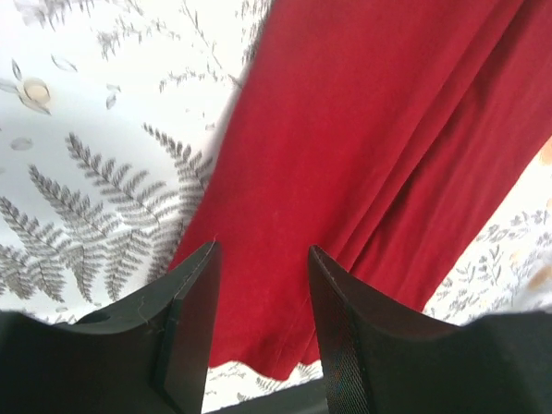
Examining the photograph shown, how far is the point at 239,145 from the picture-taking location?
164mm

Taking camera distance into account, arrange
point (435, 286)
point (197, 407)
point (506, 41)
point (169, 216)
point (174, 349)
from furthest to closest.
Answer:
point (435, 286)
point (506, 41)
point (169, 216)
point (197, 407)
point (174, 349)

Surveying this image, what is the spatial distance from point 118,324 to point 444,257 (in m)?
0.28

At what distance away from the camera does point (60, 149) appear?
5.44 inches

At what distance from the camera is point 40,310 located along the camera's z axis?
0.17m

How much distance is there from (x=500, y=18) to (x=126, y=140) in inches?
7.82

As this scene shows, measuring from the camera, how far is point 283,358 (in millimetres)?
242

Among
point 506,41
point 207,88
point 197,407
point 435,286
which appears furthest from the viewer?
point 435,286

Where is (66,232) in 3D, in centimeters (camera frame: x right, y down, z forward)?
(-9.3, 1.1, 15.6)

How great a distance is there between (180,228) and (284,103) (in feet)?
0.26

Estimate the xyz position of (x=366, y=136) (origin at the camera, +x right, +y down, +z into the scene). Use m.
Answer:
(0.048, -0.038, 0.195)

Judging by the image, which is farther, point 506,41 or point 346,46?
point 506,41

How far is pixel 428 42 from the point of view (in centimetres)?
17.9

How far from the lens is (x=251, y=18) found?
14.4cm

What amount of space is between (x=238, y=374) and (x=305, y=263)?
11.2 cm

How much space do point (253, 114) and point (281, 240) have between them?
0.08m

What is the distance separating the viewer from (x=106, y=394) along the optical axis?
52mm

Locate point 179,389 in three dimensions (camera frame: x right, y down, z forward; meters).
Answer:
(-0.022, 0.041, 0.081)

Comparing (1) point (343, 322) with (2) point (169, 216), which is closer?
(1) point (343, 322)

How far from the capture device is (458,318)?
0.40m

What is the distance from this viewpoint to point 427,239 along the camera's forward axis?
26.7 cm

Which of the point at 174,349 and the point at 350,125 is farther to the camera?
the point at 350,125

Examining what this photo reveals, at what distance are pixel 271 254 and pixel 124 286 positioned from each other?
0.08 metres
